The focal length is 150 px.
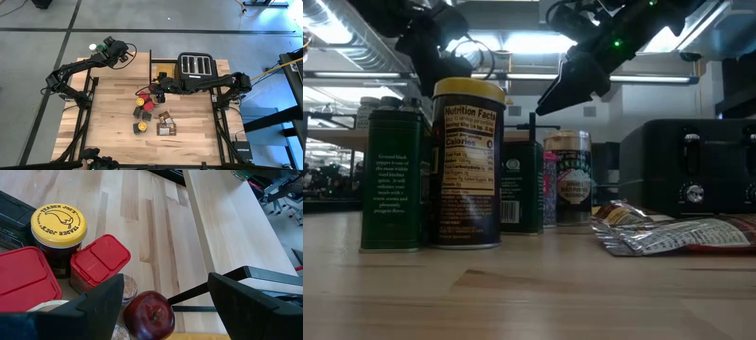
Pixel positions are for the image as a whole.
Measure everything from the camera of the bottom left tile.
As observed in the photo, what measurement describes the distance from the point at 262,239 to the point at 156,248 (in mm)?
191

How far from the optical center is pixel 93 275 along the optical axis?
0.169 meters

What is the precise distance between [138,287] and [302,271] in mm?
2955

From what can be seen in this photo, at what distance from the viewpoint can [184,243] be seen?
1.254ft

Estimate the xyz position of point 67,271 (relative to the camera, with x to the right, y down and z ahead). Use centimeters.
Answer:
(-11.6, 2.4, 21.0)

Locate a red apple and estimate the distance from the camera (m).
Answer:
[147, 314], 0.188 m

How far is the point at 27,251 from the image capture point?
0.150m

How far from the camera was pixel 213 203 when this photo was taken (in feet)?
0.758

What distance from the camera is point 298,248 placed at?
289.7cm

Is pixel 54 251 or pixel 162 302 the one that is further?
pixel 162 302

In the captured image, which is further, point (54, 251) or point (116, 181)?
point (116, 181)

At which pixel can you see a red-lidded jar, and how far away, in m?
(101, 261), 0.180 m

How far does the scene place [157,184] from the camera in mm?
438

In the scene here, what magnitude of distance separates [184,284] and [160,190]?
273 millimetres

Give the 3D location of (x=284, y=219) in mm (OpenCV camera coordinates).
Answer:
(2883, -742, 3288)

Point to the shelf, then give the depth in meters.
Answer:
(226, 222), 0.224 meters

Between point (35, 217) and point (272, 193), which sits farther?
point (272, 193)

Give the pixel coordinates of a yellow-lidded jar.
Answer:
(58,223)

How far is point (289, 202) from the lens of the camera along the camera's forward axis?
3.391m

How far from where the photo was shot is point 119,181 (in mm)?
373

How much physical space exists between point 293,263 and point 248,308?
3.325 m
